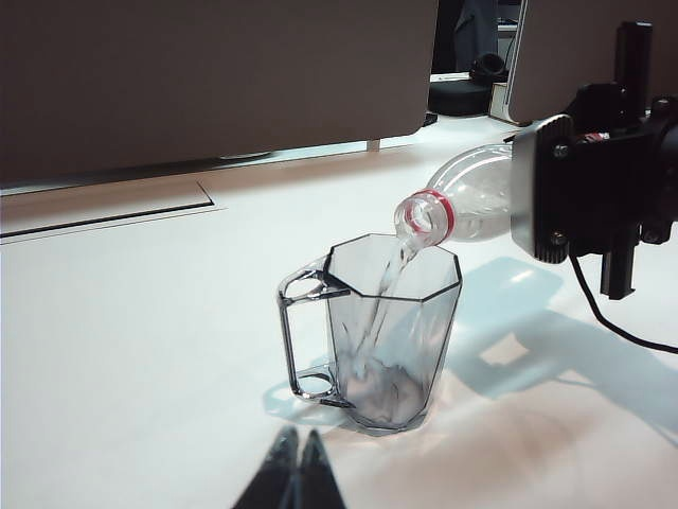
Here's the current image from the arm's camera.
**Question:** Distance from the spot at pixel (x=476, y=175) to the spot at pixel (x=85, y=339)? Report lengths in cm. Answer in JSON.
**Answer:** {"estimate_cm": 31.6}

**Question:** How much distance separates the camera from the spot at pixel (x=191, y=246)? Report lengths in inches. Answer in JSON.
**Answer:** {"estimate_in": 20.4}

